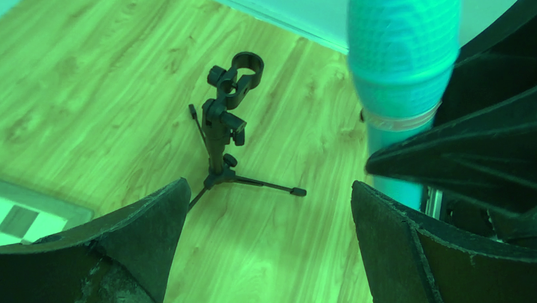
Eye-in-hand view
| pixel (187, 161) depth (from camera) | 40.6 cm |
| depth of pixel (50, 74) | 42.7 cm |
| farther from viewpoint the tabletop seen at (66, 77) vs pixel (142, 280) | The tabletop seen at (66, 77) |
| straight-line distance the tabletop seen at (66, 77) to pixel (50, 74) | 2.5 cm |
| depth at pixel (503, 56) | 13.4 cm |
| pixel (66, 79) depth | 42.8 cm |
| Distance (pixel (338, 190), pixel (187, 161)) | 22.4 cm |
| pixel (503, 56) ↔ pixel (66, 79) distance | 51.4 cm |
